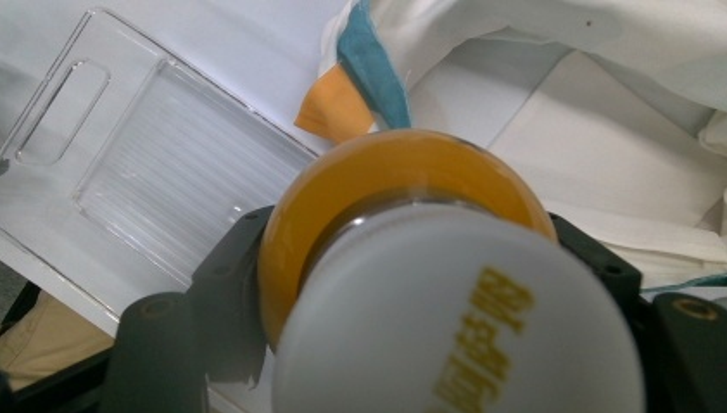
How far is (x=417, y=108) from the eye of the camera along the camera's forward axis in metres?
0.295

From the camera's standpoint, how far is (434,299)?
60mm

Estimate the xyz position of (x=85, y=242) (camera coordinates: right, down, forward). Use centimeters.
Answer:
(-23.8, 3.1, 31.8)

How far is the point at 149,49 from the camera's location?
30.9 centimetres

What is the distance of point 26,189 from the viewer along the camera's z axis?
322 mm

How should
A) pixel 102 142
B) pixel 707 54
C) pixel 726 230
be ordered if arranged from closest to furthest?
pixel 707 54, pixel 726 230, pixel 102 142

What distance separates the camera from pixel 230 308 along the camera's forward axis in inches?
3.18

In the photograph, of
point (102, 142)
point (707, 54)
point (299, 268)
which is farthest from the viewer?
point (102, 142)

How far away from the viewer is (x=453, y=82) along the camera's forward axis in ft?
0.961

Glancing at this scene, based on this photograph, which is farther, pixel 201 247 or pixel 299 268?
pixel 201 247

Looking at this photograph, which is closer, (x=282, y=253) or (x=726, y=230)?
(x=282, y=253)

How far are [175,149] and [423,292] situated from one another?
30.4 cm

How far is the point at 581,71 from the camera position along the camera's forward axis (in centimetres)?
28.2

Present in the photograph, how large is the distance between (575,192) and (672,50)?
112 mm

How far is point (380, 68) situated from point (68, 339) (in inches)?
18.01

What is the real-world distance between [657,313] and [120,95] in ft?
1.220

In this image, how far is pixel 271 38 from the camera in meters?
0.301

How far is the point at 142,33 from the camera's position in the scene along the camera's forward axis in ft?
1.013

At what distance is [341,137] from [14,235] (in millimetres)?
311

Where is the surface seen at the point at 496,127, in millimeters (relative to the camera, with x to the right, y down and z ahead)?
(103, -61, 290)

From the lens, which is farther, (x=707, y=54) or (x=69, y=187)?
(x=69, y=187)

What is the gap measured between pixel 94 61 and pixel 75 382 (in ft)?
1.105

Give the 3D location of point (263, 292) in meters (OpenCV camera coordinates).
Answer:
(-0.024, 0.021, 0.091)
